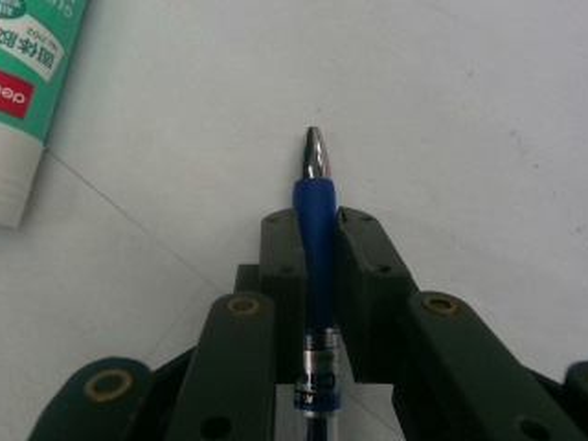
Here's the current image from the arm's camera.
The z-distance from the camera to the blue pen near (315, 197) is 9 cm.
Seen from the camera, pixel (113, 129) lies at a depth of 12 cm.
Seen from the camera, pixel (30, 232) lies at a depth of 12 cm.
